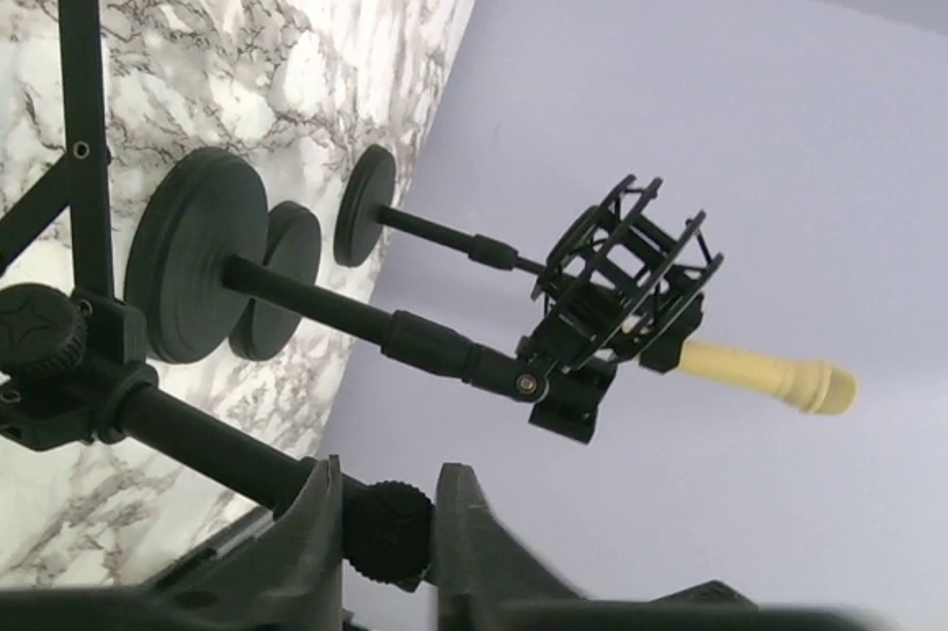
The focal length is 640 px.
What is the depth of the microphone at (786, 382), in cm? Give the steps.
Real span ~ 15.0 cm
Opposite edges: (678, 364), (855, 394)
Apparent span = sqrt((855 - 678)**2 + (394 - 364)**2) = 180 px
Distance from the camera = focal length * real span / apparent span = 640 * 15.0 / 180 = 53.3 cm
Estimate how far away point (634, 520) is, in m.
0.81
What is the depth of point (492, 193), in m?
0.79
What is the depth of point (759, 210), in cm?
75.9
